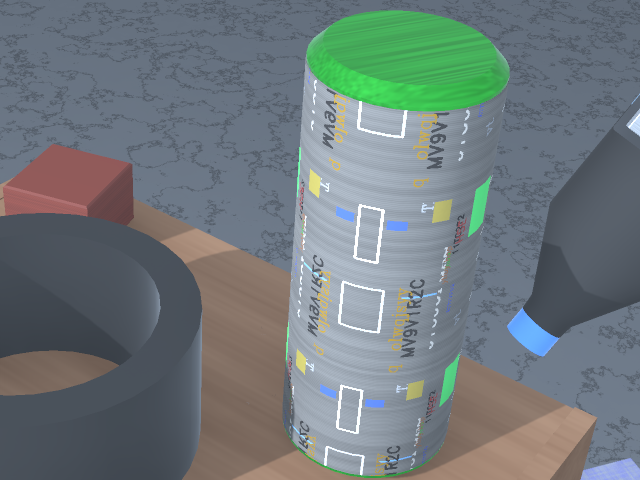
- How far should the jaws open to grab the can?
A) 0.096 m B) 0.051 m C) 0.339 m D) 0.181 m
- B
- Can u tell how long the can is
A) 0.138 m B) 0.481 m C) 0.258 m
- A
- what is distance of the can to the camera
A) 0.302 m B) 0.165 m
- A
